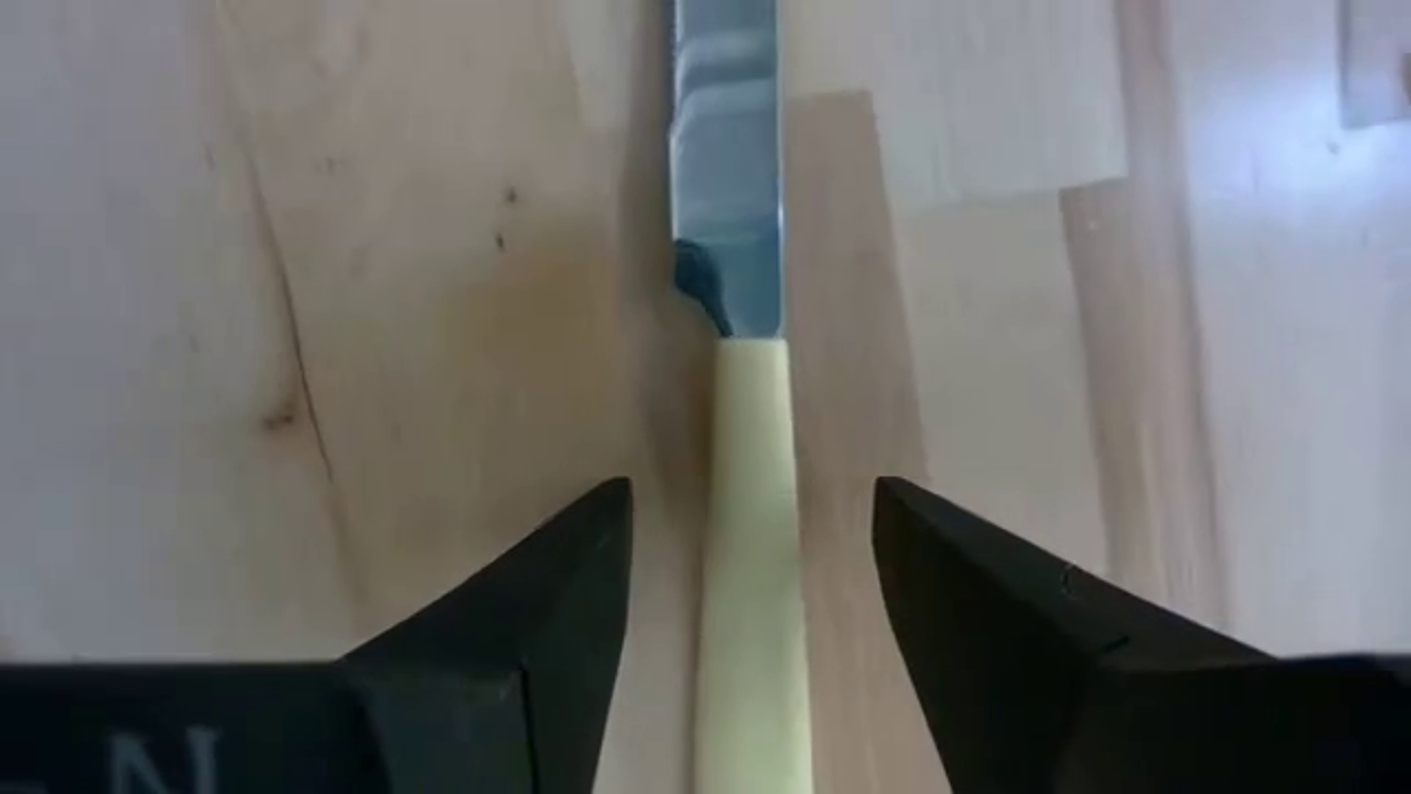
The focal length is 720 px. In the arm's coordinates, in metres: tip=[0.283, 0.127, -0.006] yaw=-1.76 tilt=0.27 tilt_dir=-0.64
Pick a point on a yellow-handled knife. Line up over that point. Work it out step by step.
Yellow-handled knife: at (748, 444)
Going straight down, the gripper lands at: (770, 513)
Offset right in the picture ≈ -0.004 m
Offset up in the picture ≈ 0.011 m
Picture right, in the arm's axes = (cos(yaw), sin(yaw)) = (cos(-1.76), sin(-1.76)) = (-0.188, -0.982)
Picture up, in the arm's axes = (-sin(yaw), cos(yaw)) = (0.982, -0.188)
Move = offset right · picture right + offset up · picture up = -0.004 · (-0.188, -0.982) + 0.011 · (0.982, -0.188) = (0.012, 0.002) m
Target = tip + move = (0.283, 0.127) + (0.012, 0.002) = (0.295, 0.129) m
Length of the move = √(0.012² + 0.002²) = 0.012 m
Already lined up (within 0.02 m)? 0.012 < 0.02, so yes
